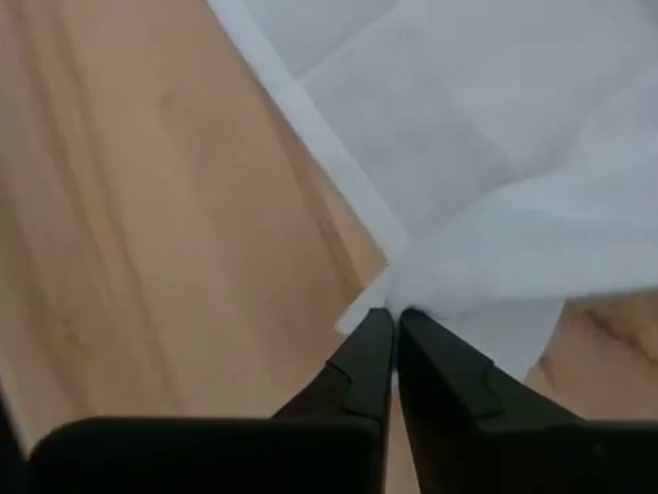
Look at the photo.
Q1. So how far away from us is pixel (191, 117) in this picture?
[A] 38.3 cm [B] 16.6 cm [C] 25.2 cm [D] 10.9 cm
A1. [B] 16.6 cm

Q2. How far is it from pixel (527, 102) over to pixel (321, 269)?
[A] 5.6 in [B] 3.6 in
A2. [B] 3.6 in

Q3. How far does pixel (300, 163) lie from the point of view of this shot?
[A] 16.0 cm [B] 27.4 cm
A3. [A] 16.0 cm

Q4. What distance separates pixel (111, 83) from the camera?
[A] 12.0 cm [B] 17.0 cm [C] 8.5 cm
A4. [B] 17.0 cm

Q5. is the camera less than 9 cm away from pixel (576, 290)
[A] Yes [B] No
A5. [B] No

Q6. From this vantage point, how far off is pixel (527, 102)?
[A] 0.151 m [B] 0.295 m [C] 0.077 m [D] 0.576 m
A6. [A] 0.151 m

